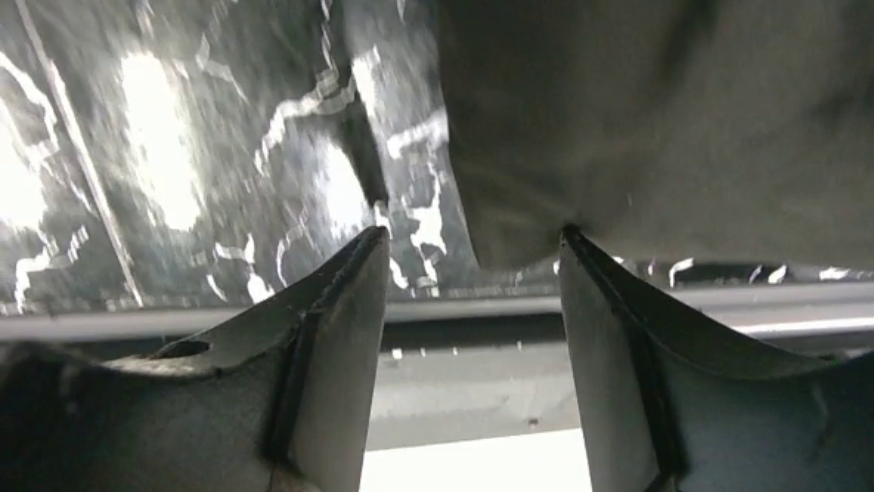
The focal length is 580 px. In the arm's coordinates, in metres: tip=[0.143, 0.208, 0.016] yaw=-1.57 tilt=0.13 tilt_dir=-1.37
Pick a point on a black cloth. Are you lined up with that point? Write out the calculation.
Black cloth: at (690, 0)
Going straight down, the gripper lands at: (471, 245)
Error right in the picture ~ 0.034 m
Error up in the picture ~ 0.074 m
Picture right, in the arm's axes = (cos(yaw), sin(yaw)) = (cos(-1.57), sin(-1.57)) = (0.001, -1.000)
Picture up, in the arm's axes = (-sin(yaw), cos(yaw)) = (1.000, 0.001)
Move = error right * picture right + error up * picture up = 0.034 * (0.001, -1.000) + 0.074 * (1.000, 0.001) = (0.074, -0.034) m
Target = tip + move = (0.143, 0.208) + (0.074, -0.034) = (0.217, 0.174) m
Distance to move = sqrt(0.074**2 + (-0.034)**2) = 0.081 m
Lined up (within 0.02 m)? 0.081 >= 0.02, so no
